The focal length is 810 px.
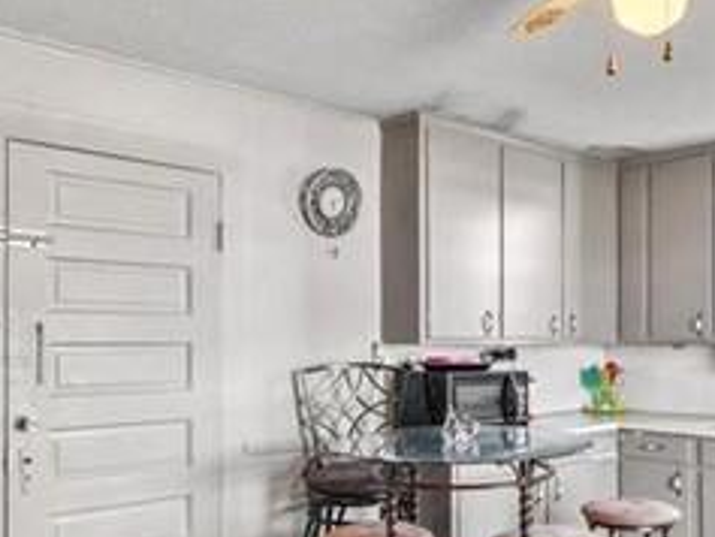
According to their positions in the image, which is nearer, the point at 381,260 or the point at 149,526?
the point at 149,526

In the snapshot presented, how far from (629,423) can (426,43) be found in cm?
247

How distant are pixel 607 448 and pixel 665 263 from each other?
3.76 ft

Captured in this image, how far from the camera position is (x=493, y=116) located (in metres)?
4.08

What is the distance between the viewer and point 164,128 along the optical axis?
3.62m

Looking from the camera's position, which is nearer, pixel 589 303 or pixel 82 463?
pixel 82 463

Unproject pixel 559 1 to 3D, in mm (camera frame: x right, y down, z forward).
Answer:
(536, -678, 2090)

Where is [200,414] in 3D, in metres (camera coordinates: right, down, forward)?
(-0.64, 0.65, 3.57)

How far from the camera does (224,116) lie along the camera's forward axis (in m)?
3.77

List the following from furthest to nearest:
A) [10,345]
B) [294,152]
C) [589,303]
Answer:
[589,303]
[294,152]
[10,345]

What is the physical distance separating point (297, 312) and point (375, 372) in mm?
492

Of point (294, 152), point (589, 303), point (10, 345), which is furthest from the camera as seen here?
point (589, 303)

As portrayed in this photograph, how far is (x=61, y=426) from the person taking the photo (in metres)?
3.27

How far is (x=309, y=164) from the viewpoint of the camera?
401cm

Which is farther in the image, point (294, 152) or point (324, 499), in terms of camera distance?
point (294, 152)

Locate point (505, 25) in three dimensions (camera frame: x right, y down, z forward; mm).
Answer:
(554, -856, 2931)

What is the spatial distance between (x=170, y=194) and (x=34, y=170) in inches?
20.5

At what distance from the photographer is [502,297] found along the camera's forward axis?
4.31 m

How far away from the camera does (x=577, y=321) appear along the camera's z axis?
4.67m

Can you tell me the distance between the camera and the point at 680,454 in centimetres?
401

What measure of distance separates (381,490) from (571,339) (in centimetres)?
187

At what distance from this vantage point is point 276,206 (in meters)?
3.89

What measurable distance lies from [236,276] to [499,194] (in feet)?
4.94
